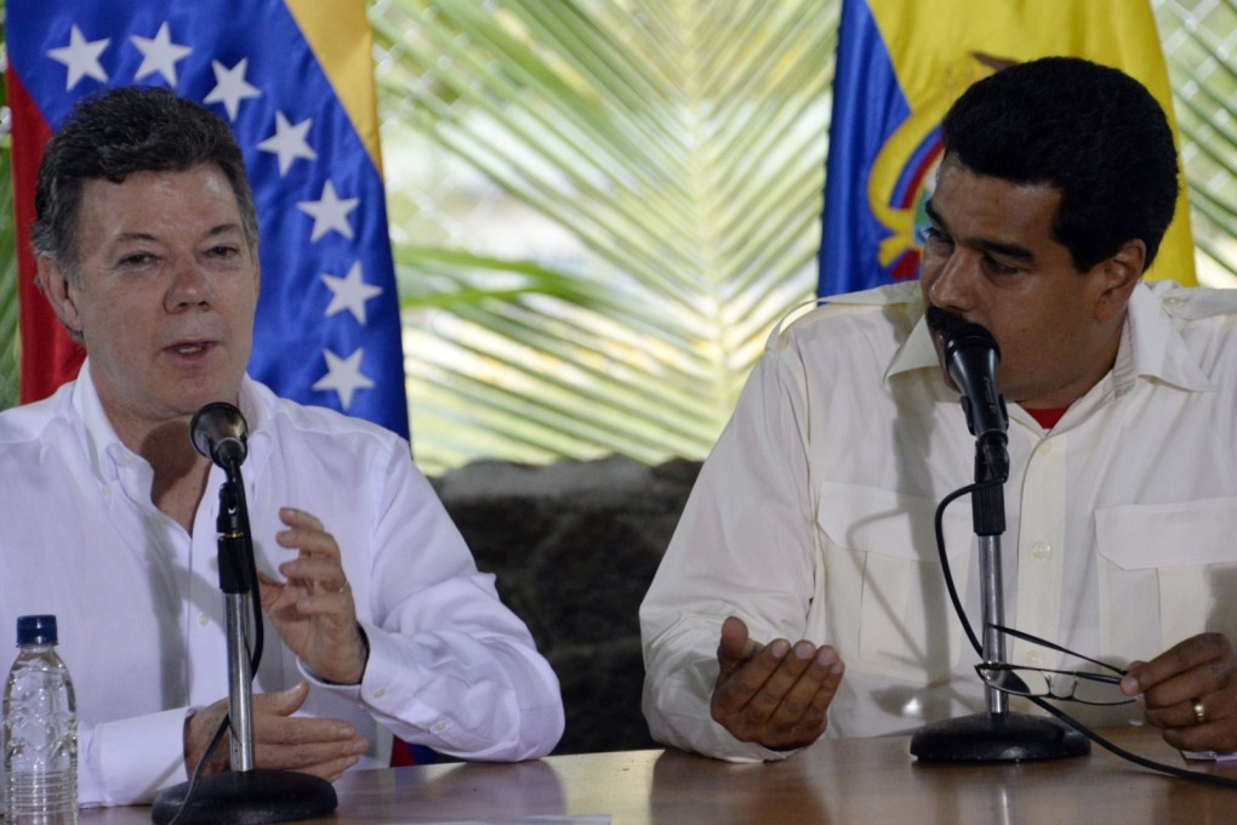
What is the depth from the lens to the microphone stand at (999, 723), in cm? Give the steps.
Edge pixels: (980, 469), (978, 763)
Physical span across the line of sight: about 26.7 cm
Span in the image = sqrt((980 - 978)^2 + (763 - 469)^2) = 294 px
Focal length: about 6050 px
Distance from the camera = focal length * physical span / span in the image = 6050 * 26.7 / 294 = 549.4 cm
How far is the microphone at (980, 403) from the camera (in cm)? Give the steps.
Edge pixels: (966, 323), (990, 482)
Physical span across the line of sight: about 14.6 cm
Span in the image = sqrt((990 - 966)^2 + (482 - 323)^2) = 161 px
Distance from the camera = focal length * physical span / span in the image = 6050 * 14.6 / 161 = 548.6 cm
